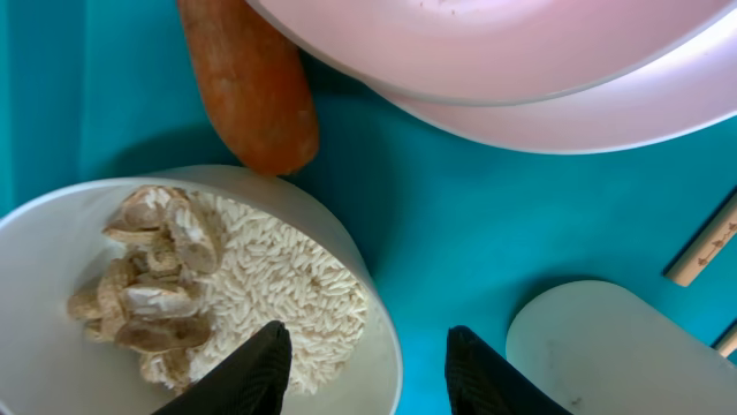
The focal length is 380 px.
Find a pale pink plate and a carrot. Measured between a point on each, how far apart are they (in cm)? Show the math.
Pale pink plate: at (475, 52), depth: about 8.9 cm
Carrot: at (251, 82), depth: about 9.0 cm
Gap in the image plane: about 5.4 cm
Depth gap = 9.0 - 8.9 = 0.1 cm
Distance = sqrt(gap in the image plane^2 + depth gap^2) = sqrt(5.4^2 + 0.1^2) = 5.4 cm
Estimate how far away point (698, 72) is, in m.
0.106
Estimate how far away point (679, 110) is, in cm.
10.3
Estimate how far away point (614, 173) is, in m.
0.131
